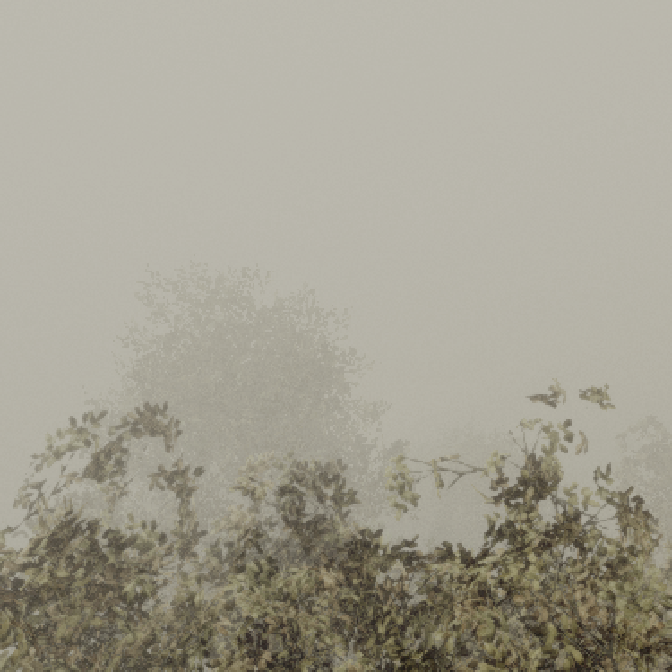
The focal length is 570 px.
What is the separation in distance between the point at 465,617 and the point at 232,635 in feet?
16.3

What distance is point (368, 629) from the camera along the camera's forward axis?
641cm

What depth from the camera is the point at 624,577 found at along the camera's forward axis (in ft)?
18.5

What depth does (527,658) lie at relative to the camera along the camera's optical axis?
5212 mm

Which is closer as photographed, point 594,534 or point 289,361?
point 594,534

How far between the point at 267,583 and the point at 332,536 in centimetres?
173

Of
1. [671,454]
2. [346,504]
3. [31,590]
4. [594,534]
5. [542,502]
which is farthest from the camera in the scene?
[542,502]

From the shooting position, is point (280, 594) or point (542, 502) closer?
point (280, 594)

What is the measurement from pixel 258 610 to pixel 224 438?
676 inches

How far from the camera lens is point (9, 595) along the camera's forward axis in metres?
6.33

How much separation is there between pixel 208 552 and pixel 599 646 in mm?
5970

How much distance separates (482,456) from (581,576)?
112ft

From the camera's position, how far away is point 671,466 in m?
24.2

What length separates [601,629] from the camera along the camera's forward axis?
5402 mm

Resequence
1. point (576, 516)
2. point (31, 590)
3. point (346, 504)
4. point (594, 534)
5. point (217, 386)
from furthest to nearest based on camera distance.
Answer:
point (217, 386)
point (346, 504)
point (31, 590)
point (594, 534)
point (576, 516)

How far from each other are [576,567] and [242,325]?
58.9 ft

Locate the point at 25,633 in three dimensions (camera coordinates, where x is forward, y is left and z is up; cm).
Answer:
(620, 306, -298)

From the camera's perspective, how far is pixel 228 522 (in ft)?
34.7

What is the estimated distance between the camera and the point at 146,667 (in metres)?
6.69

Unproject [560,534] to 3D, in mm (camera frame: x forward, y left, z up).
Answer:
(5315, -2139, -1889)

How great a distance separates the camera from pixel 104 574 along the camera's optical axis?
21.6 feet

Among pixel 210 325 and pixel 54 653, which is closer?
pixel 54 653
